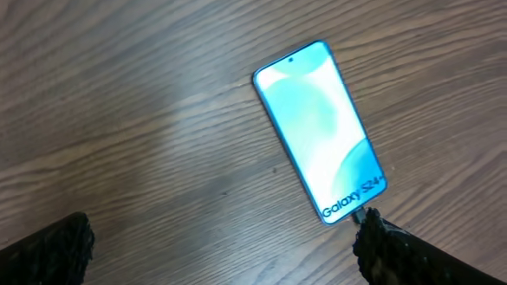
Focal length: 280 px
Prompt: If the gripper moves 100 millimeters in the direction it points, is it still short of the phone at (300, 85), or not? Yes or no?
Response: yes

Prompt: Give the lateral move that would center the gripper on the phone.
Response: Close to 61 millimeters right.

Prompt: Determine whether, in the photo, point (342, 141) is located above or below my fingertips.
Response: Point (342, 141) appears above the fingertips in the photo.

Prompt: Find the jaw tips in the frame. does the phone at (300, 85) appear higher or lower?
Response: The phone at (300, 85) is higher in the frame.

